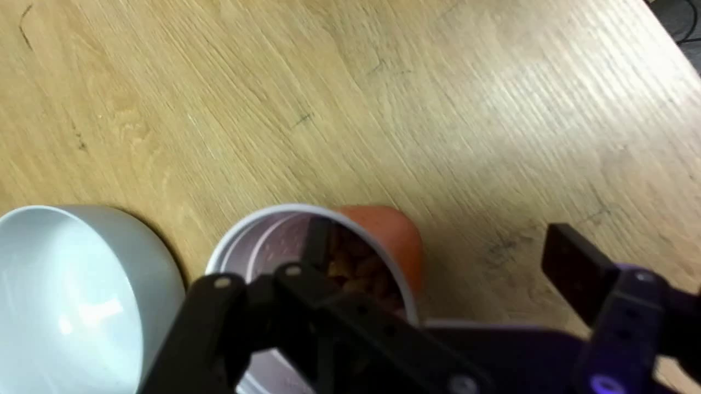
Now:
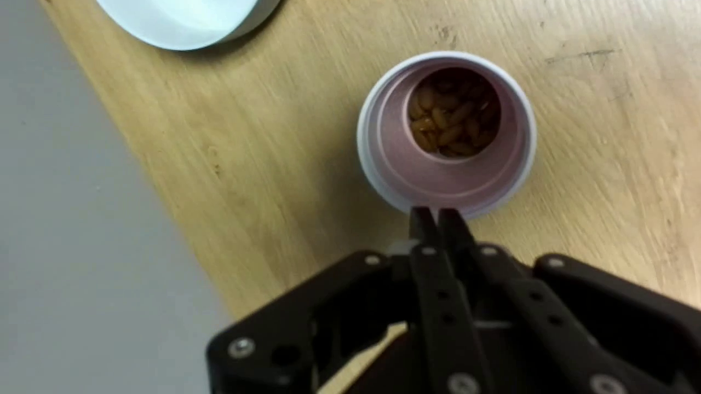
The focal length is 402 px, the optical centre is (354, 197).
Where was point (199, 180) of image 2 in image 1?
out of view
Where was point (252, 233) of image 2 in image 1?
out of view
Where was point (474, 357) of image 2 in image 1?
on the gripper
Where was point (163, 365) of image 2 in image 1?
out of view
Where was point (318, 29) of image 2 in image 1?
hidden
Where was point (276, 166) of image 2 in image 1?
out of view
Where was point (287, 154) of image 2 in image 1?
out of view
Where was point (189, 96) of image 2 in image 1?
out of view
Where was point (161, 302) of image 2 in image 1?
out of view
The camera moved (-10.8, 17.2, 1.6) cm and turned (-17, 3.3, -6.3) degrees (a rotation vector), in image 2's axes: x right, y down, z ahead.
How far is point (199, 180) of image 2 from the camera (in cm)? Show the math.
Same point in image 1: out of view, so can't triangulate
Depth by eye ≈ 42.1 cm
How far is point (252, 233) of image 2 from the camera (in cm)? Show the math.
Same point in image 1: out of view, so can't triangulate
Depth by eye ≈ 42.5 cm
